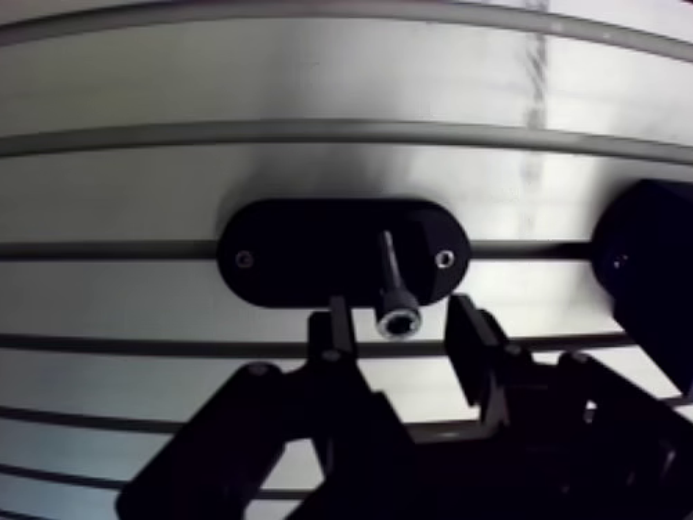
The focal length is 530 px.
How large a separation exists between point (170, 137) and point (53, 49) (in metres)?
0.064

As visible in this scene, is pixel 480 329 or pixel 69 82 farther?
pixel 69 82

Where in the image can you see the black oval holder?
(289,256)

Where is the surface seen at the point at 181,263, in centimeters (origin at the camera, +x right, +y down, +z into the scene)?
(-7.1, 0.1, 22.2)

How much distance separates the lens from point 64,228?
0.210 meters

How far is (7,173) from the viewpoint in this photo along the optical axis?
0.650 ft

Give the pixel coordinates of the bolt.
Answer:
[392,277]

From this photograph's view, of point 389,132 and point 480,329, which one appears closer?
point 480,329

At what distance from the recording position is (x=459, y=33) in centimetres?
19.2

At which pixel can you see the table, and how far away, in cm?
[139,166], 20.4 cm

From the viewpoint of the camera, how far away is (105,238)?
214 mm

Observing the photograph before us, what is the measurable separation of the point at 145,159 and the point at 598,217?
0.201m

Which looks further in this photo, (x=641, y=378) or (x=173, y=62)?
(x=641, y=378)

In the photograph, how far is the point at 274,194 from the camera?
0.213 meters

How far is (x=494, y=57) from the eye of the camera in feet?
0.643

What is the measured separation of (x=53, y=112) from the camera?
0.190 meters

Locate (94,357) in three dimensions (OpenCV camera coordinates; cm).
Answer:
(-12.3, 4.8, 23.7)

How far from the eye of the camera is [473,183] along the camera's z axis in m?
0.217

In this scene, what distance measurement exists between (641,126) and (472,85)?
86mm

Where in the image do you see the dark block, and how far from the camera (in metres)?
(692, 298), 0.183 metres

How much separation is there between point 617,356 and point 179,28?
0.265m
